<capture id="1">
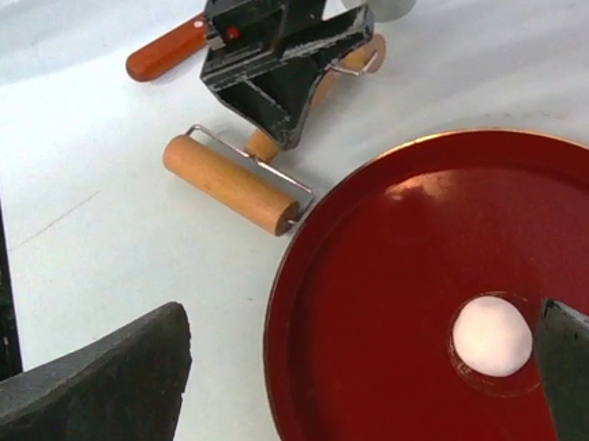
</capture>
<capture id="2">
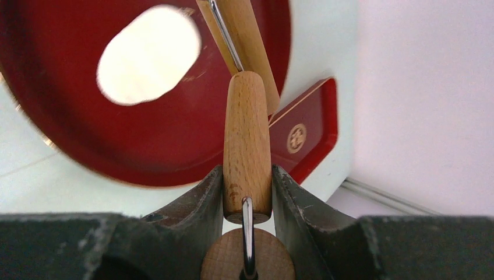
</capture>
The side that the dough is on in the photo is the left.
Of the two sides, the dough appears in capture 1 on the right.
